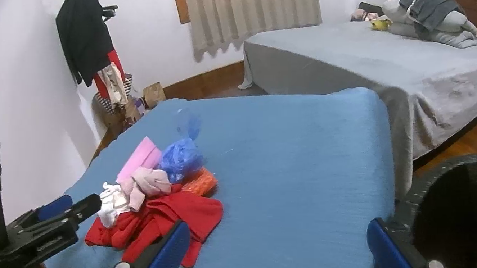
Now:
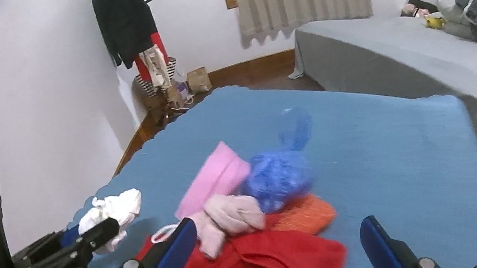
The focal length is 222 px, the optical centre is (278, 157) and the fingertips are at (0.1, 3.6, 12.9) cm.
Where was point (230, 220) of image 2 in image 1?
[149, 186]
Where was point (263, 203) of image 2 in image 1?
[170, 176]
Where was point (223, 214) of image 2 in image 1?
[145, 181]
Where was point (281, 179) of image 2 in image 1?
[179, 158]
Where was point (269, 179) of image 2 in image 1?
[171, 159]
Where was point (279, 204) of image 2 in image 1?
[179, 176]
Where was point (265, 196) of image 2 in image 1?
[170, 171]
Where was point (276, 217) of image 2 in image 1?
[179, 186]
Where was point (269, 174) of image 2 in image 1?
[171, 155]
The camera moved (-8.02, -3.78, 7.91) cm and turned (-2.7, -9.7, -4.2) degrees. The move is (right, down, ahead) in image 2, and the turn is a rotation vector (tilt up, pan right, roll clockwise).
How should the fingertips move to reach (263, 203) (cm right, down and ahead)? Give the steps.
Match in image 1: (170, 176)
Lens distortion: too large to triangulate
Depth ≈ 19.4 cm
Right of the camera = (x − centre x) × depth ÷ focal length = (263 − 278) × 19.4 ÷ 222 = -1.3 cm
Down from the camera = (y − centre y) × depth ÷ focal length = (203 − 157) × 19.4 ÷ 222 = 4.0 cm
Offset = (right, down, depth) − fingertips = (-1.3, 4.0, 19.4) − (0.1, 3.6, 12.9) = (-1.4, 0.4, 6.5) cm
Between the fingers? no
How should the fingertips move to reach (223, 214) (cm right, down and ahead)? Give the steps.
Match in image 1: (145, 181)
Lens distortion: noticeable, but triangulation still works here
Corrected for the turn = (145, 181) rotated by (2.7, 9.7, 4.2) degrees = (191, 161)
Shift in y = 161 − 214 = -53 px
Pixels from centre = 161 − 157 = 4 px
Depth = (focal length × move down − pixels from centre × move ahead) ÷ shift = (222 × (-3.78) − 4 × 7.91) ÷ (-53) = (-839.16 − 31.64) ÷ (-53) = -870.8 ÷ (-53) = 16.4 cm
Right of the camera ≈ -4.2 cm
Down from the camera ≈ 4.4 cm
Offset = (right, down, depth) − fingertips = (-4.2, 4.4, 16.4) − (0.1, 3.6, 12.9) = (-4.3, 0.8, 3.5) cm
Between the fingers? no
